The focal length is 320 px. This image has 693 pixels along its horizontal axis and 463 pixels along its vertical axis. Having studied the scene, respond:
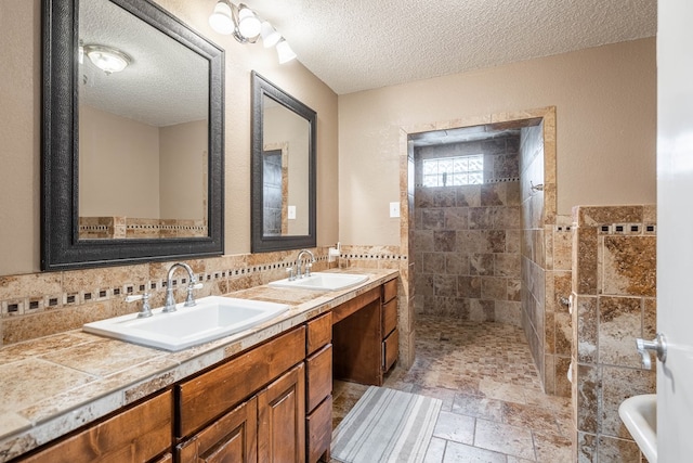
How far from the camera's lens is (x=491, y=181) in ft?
12.9

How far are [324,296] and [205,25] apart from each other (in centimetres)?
148

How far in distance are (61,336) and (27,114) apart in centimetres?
70

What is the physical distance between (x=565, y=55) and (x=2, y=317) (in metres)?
3.21

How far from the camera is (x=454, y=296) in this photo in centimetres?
413

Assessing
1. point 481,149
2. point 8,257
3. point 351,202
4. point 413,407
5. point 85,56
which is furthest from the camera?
point 481,149

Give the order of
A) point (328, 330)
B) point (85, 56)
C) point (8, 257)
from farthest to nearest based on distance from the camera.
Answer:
point (328, 330) → point (85, 56) → point (8, 257)

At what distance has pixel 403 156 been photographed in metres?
2.63

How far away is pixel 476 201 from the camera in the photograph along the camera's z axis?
402 centimetres

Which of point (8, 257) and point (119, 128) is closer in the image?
point (8, 257)

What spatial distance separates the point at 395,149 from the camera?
2662mm

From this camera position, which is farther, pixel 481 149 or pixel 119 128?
pixel 481 149

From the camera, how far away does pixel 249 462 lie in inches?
40.0

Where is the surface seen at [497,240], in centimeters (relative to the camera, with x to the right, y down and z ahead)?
(188, 11, 393)

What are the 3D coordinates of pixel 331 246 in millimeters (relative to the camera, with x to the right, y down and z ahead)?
(-128, 132, 2766)

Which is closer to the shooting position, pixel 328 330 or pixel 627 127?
pixel 328 330

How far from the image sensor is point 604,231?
1.25 meters

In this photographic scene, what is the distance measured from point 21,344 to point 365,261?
2.15 m

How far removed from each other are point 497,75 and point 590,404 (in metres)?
2.19

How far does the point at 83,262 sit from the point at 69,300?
130 mm

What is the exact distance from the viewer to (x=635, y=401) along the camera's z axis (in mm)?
1039

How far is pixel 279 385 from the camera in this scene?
117 centimetres

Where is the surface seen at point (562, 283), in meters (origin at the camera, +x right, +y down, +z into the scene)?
(1.50, 0.36, 2.20)
